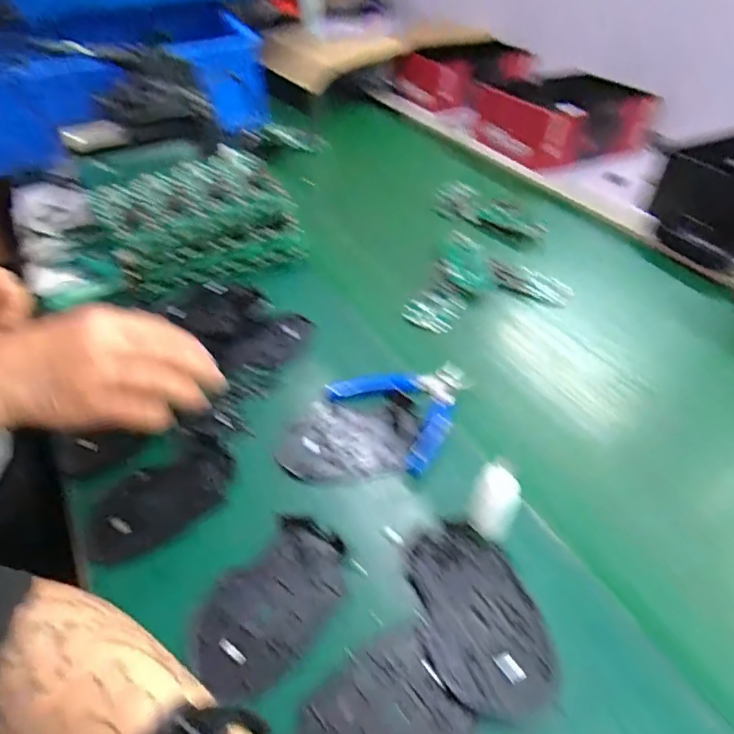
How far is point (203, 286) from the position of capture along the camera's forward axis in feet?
1.911

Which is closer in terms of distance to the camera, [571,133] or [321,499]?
[321,499]

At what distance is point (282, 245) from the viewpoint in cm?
59.8

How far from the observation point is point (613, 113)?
2.801ft

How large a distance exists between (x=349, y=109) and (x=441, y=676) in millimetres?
1010

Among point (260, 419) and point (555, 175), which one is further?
point (555, 175)

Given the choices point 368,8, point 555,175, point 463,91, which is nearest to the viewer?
point 555,175

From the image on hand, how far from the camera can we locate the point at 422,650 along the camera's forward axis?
0.302 meters

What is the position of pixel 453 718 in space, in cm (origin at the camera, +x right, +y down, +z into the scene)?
(4.8, 19.4, 27.8)

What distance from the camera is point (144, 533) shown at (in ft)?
1.213

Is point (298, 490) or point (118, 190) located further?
point (118, 190)

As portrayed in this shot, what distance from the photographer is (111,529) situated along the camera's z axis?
0.369 metres

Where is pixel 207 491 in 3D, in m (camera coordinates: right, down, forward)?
(-0.124, 0.097, 0.390)

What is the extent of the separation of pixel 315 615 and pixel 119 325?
9.03 inches

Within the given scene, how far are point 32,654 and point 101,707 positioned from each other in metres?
0.046

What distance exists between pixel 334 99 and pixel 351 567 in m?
0.969

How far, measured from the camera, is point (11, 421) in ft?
1.061

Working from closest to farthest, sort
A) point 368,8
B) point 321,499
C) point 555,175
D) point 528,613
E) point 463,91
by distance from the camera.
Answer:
point 528,613, point 321,499, point 555,175, point 463,91, point 368,8

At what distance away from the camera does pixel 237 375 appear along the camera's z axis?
476mm

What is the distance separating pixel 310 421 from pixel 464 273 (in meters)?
0.268

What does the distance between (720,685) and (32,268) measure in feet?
2.507

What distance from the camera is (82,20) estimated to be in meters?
1.074

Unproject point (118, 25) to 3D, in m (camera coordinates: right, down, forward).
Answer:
(-0.513, -0.704, 1.036)
